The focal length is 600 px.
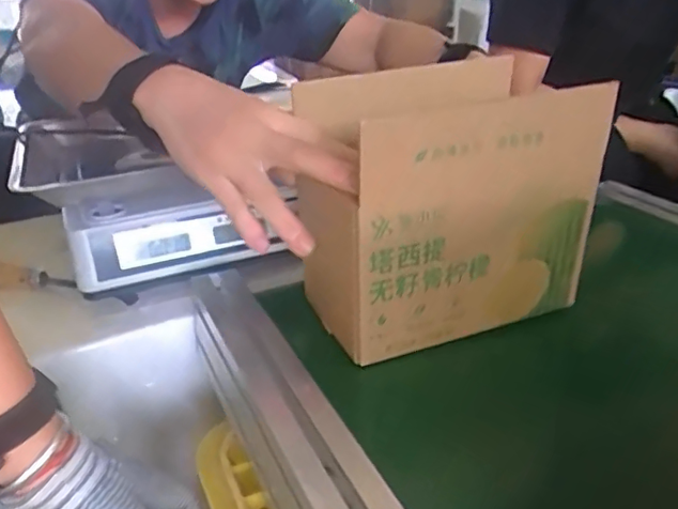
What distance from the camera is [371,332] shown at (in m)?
0.396

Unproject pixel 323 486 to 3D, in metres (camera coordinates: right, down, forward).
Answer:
(-0.008, 0.118, 0.307)

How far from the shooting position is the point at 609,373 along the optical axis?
123.9cm

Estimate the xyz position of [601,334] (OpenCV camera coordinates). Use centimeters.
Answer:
(51.2, 15.5, 117.6)

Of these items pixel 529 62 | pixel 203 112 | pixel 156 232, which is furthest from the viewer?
pixel 529 62

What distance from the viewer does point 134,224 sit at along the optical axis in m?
0.555

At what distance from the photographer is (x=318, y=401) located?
0.367 meters

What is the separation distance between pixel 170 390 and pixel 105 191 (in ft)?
0.658

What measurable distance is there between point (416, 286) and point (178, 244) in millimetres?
269

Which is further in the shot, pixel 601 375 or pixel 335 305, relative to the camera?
pixel 601 375

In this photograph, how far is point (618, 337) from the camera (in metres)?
1.163

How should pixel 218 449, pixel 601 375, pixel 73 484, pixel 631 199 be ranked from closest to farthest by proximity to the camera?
pixel 73 484 < pixel 218 449 < pixel 631 199 < pixel 601 375

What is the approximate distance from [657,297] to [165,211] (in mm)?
870

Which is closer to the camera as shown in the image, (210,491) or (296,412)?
(296,412)

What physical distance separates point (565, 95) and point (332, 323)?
215 millimetres

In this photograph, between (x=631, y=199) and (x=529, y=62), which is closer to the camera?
(x=631, y=199)

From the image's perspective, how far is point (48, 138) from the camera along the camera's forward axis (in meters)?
0.693

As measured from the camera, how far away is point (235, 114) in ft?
1.287

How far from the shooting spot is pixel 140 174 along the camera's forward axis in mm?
570

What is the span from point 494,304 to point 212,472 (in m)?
0.235

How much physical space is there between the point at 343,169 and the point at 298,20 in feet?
1.784

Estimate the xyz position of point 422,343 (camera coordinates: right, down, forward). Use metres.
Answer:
(0.059, 0.062, 0.422)

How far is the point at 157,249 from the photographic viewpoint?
0.563 meters
